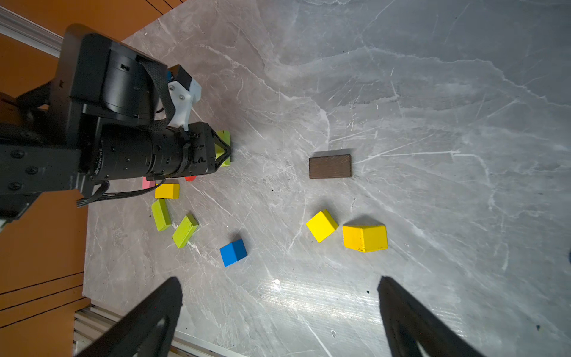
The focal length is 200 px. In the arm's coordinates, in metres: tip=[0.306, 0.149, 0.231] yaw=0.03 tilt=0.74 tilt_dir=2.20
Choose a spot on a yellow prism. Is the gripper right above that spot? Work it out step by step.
Yellow prism: at (365, 237)
Going straight down, the gripper lands at: (344, 228)
Error right in the image ≈ 0.028 m
Error up in the image ≈ -0.007 m
Image right, in the arm's axes = (cos(yaw), sin(yaw)) = (cos(0.03), sin(0.03)) = (1.000, 0.030)
Image up, in the arm's axes = (-sin(yaw), cos(yaw)) = (-0.030, 1.000)
Move = error right × image right + error up × image up = 0.028 × (1.000, 0.030) + (-0.007) × (-0.030, 1.000) = (0.028, -0.006) m
Goal = tip + move = (0.306, 0.149) + (0.028, -0.006) = (0.334, 0.143) m
Distance to move = √(0.028² + (-0.006)²) = 0.029 m
Lined up (within 0.02 m)? 0.029 ≥ 0.02, so no
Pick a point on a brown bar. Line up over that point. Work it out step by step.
Brown bar: at (330, 166)
Going straight down, the gripper lands at: (344, 228)
Error right in the image ≈ -0.016 m
Error up in the image ≈ 0.083 m
Image right, in the arm's axes = (cos(yaw), sin(yaw)) = (cos(0.03), sin(0.03)) = (1.000, 0.030)
Image up, in the arm's axes = (-sin(yaw), cos(yaw)) = (-0.030, 1.000)
Move = error right × image right + error up × image up = -0.016 × (1.000, 0.030) + 0.083 × (-0.030, 1.000) = (-0.018, 0.083) m
Goal = tip + move = (0.306, 0.149) + (-0.018, 0.083) = (0.288, 0.232) m
Distance to move = √((-0.018)² + 0.083²) = 0.085 m
Lined up before moving (within 0.02 m)? 0.085 ≥ 0.02, so no
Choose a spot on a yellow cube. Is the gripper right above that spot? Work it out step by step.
Yellow cube: at (322, 225)
Going straight down, the gripper lands at: (344, 228)
Error right in the image ≈ -0.026 m
Error up in the image ≈ 0.005 m
Image right, in the arm's axes = (cos(yaw), sin(yaw)) = (cos(0.03), sin(0.03)) = (1.000, 0.030)
Image up, in the arm's axes = (-sin(yaw), cos(yaw)) = (-0.030, 1.000)
Move = error right × image right + error up × image up = -0.026 × (1.000, 0.030) + 0.005 × (-0.030, 1.000) = (-0.026, 0.004) m
Goal = tip + move = (0.306, 0.149) + (-0.026, 0.004) = (0.280, 0.153) m
Distance to move = √((-0.026)² + 0.004²) = 0.026 m
Lined up (within 0.02 m)? 0.026 ≥ 0.02, so no
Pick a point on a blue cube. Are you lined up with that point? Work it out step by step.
Blue cube: at (233, 251)
Going straight down, the gripper lands at: (344, 228)
Error right in the image ≈ -0.176 m
Error up in the image ≈ -0.043 m
Image right, in the arm's axes = (cos(yaw), sin(yaw)) = (cos(0.03), sin(0.03)) = (1.000, 0.030)
Image up, in the arm's axes = (-sin(yaw), cos(yaw)) = (-0.030, 1.000)
Move = error right × image right + error up × image up = -0.176 × (1.000, 0.030) + (-0.043) × (-0.030, 1.000) = (-0.175, -0.048) m
Goal = tip + move = (0.306, 0.149) + (-0.175, -0.048) = (0.131, 0.101) m
Distance to move = √((-0.175)² + (-0.048)²) = 0.181 m
Lined up (within 0.02 m)? 0.181 ≥ 0.02, so no
